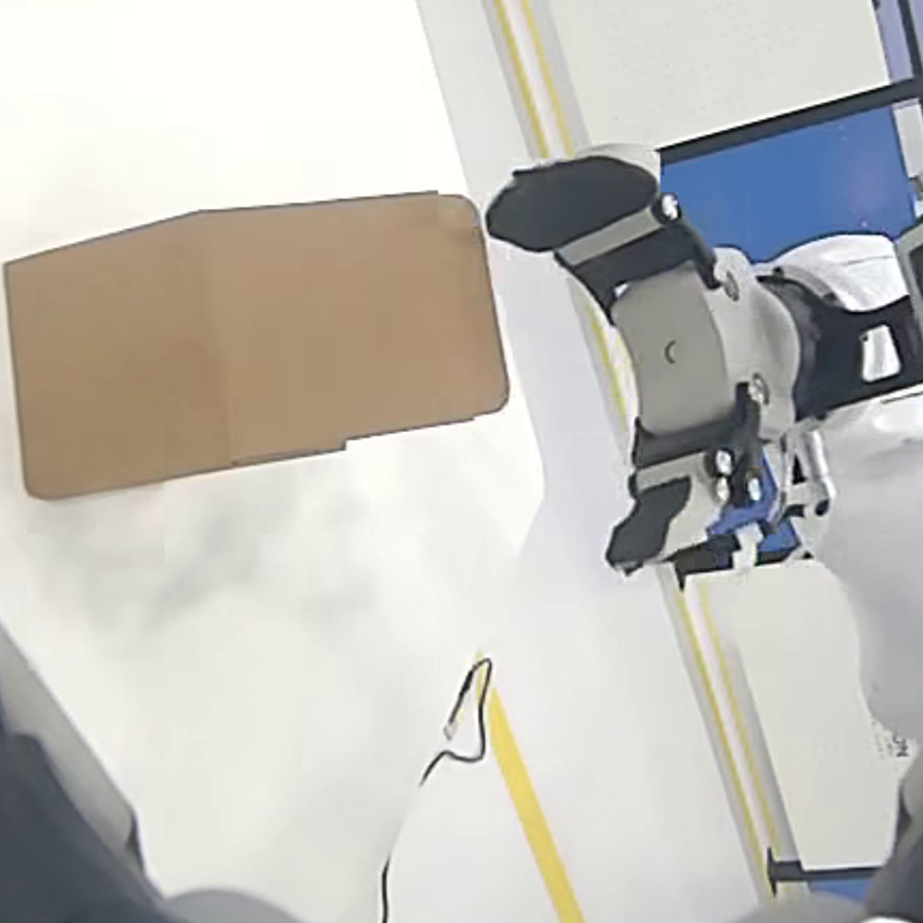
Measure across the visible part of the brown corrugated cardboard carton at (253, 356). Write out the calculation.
Real size ≈ 8.0 cm
Endpoints: (228, 212), (272, 458)
Size in the image = sqrt((272 - 228)^2 + (458 - 212)^2) = 250 px
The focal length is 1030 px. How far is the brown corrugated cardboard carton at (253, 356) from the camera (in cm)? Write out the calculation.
Distance = focal length * real size / size in the image = 1030 * 8.0 / 250 = 33.0 cm
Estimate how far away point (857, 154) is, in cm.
299.9
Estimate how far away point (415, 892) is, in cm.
163.4
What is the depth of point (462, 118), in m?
2.769
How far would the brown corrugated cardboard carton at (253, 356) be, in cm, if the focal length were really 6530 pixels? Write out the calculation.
Distance = focal length * real size / size in the image = 6530 * 8.0 / 250 = 209.0 cm
